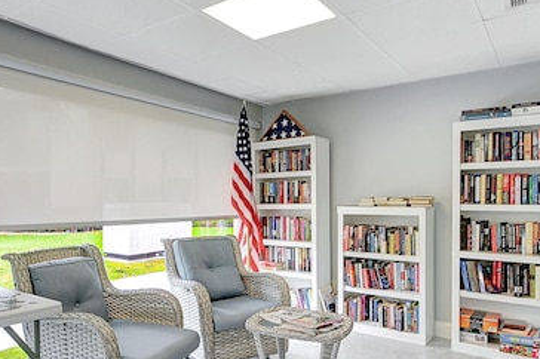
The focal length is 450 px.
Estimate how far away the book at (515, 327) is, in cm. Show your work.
Endpoints: (499, 325), (536, 331)
Physical span ≈ 31.3 cm
Span in the image = √((536 − 499)² + (331 − 325)²) = 37 px
Distance = focal length × physical span ÷ span in the image = 450 × 31.3 ÷ 37 = 380.7 cm
